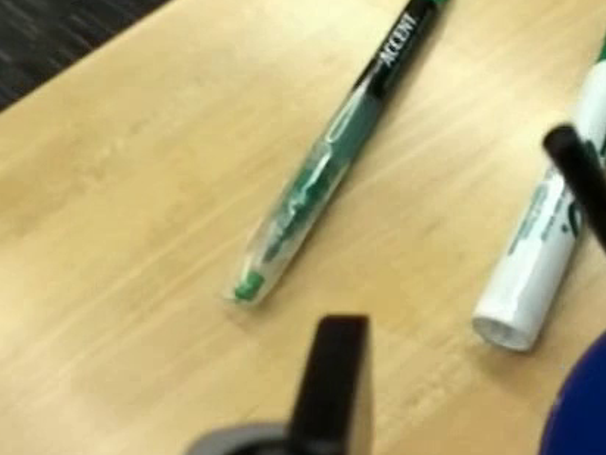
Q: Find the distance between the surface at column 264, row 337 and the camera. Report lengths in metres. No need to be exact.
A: around 0.33 metres
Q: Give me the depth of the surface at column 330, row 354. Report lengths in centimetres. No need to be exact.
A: around 14 centimetres
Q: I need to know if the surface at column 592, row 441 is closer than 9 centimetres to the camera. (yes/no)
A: no
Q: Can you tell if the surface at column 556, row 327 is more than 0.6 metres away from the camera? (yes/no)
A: no
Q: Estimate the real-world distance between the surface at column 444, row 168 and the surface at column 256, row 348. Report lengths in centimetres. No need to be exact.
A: around 8 centimetres
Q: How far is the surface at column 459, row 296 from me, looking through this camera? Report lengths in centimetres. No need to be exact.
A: around 31 centimetres
